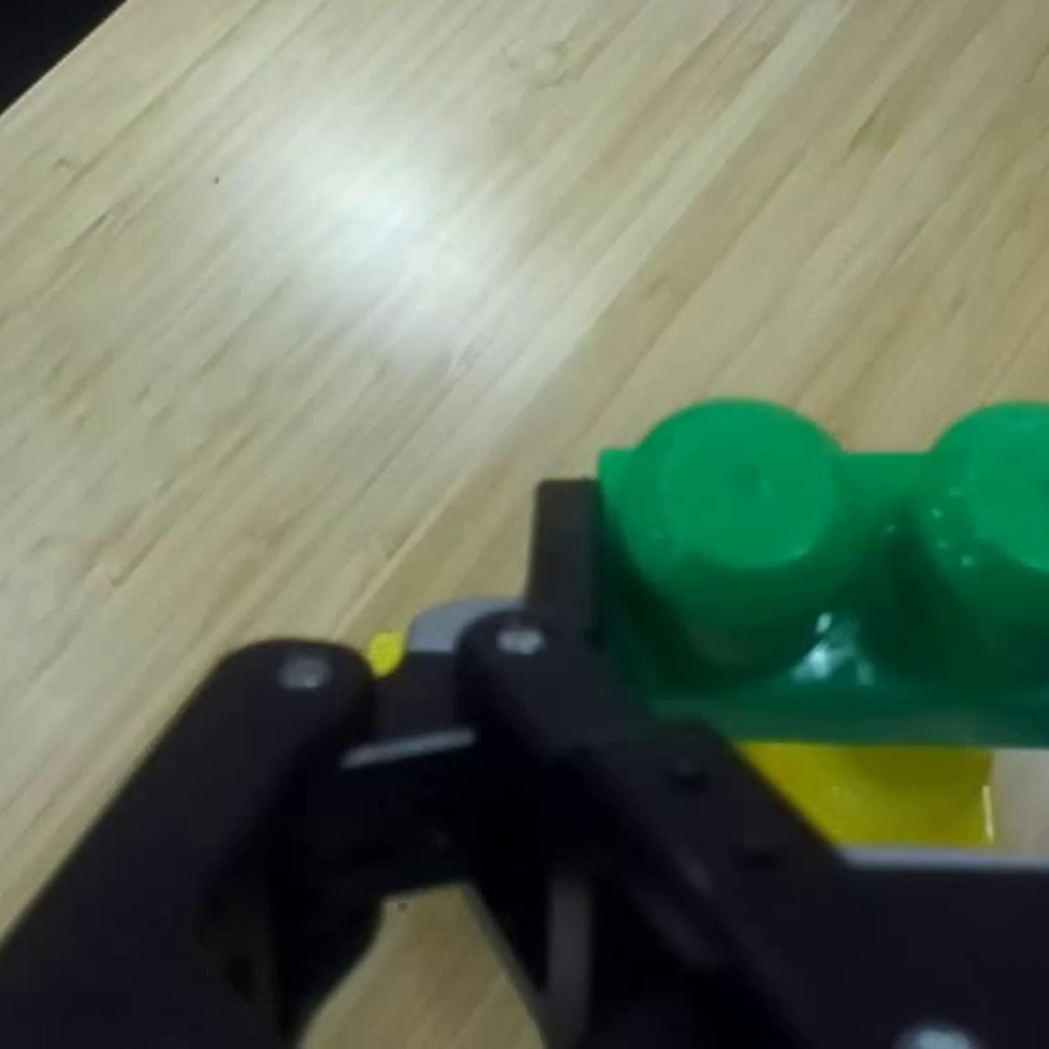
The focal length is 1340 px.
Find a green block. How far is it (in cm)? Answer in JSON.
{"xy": [882, 595], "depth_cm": 14.6}
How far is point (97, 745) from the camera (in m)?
0.244
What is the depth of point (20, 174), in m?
0.307
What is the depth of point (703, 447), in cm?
14.0
